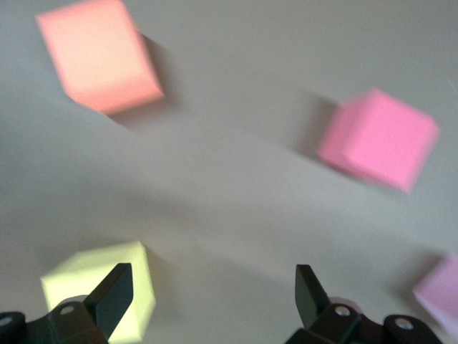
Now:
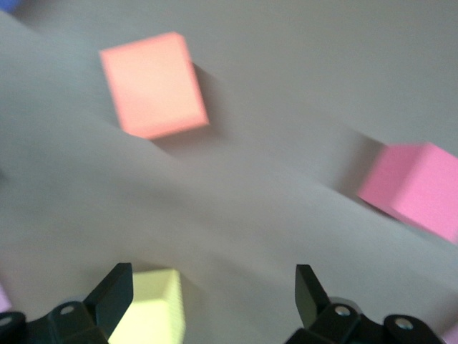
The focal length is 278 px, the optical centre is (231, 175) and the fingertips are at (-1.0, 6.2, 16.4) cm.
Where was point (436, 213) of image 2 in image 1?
[388, 159]
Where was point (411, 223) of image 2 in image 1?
[368, 176]
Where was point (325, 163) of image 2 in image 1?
[282, 124]
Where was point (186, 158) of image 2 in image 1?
[144, 131]
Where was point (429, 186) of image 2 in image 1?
[378, 134]
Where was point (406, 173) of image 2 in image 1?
[356, 122]
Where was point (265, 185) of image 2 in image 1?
[226, 152]
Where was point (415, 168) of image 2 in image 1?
[363, 115]
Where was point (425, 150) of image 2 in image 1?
[372, 97]
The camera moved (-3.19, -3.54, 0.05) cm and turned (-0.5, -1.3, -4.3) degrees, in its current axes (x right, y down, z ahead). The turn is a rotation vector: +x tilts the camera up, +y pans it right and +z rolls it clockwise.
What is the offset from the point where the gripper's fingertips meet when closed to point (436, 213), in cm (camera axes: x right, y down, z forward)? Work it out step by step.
Same point in image 1: (388, 159)
Lens distortion: small
Without the rotation = (388, 159) rotated by (0.5, 1.3, 4.3) degrees = (397, 169)
Parallax in y = 169 - 213 = -44 px
Pixels from centre = 169 - 175 = -6 px
Depth = (focal length * move down - pixels from centre * move ahead) / parallax = (278 * (-3.54) - (-6) * 0.05) / (-44) = (-984.12 - (-0.3)) / (-44) = -983.82 / (-44) = 22.4 cm
Right of the camera: about 16.8 cm
Down from the camera: about 3.1 cm
Offset = (right, down, depth) - fingertips = (16.8, 3.1, 22.4) - (-1.0, 6.2, 16.4) = (17.8, -3.1, 6.0) cm
Would closing now pinch that exact spot? no
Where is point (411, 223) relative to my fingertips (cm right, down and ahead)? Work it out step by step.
Same point in image 1: (368, 176)
Lens distortion: small
Without the rotation = (368, 176) rotated by (0.5, 1.3, 4.3) degrees = (376, 184)
Parallax in y = 184 - 223 = -39 px
Pixels from centre = 184 - 175 = 9 px
Depth = (focal length * move down - pixels from centre * move ahead) / parallax = (278 * (-3.54) - 9 * 0.05) / (-39) = (-984.12 - 0.45) / (-39) = -984.57 / (-39) = 25.2 cm
Right of the camera: about 16.5 cm
Down from the camera: about 4.4 cm
Offset = (right, down, depth) - fingertips = (16.5, 4.4, 25.2) - (-1.0, 6.2, 16.4) = (17.5, -1.8, 8.8) cm
Would closing now pinch that exact spot? no
